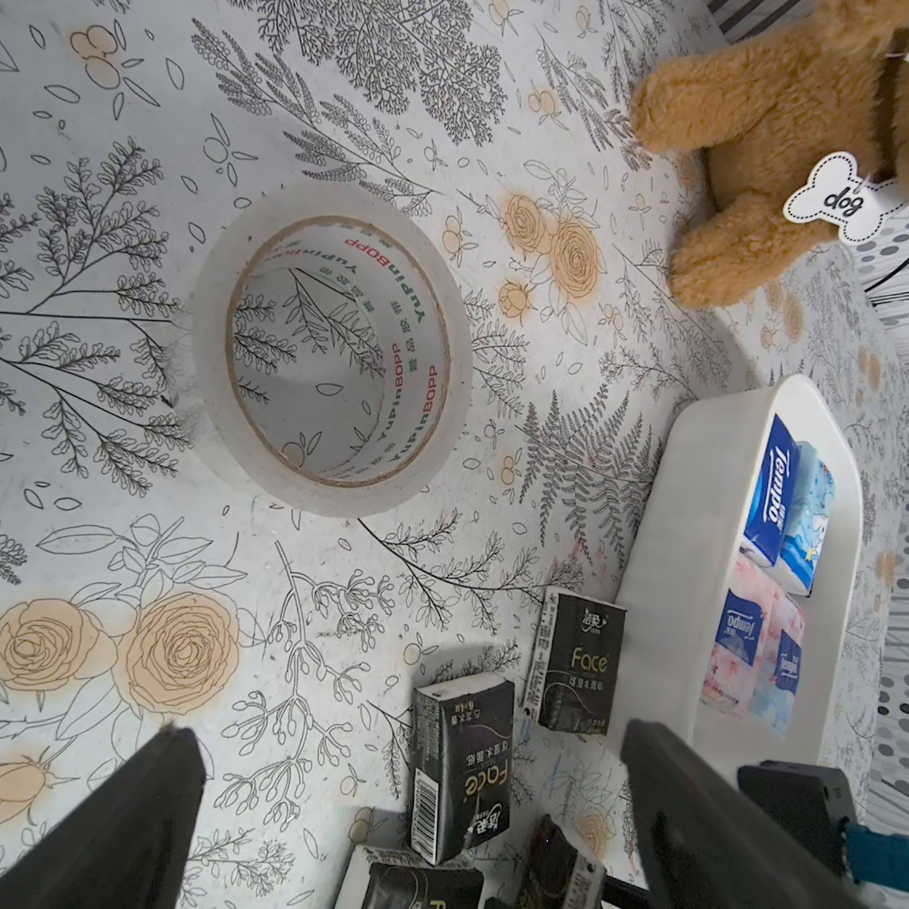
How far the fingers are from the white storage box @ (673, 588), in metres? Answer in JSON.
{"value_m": 0.232}
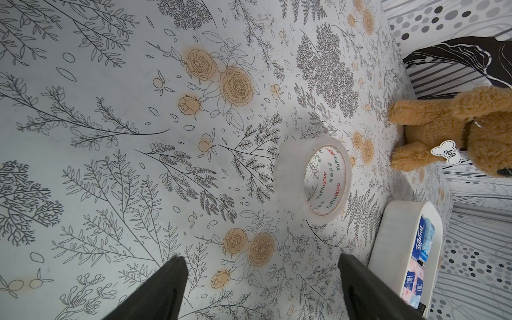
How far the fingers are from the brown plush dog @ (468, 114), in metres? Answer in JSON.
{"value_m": 0.381}
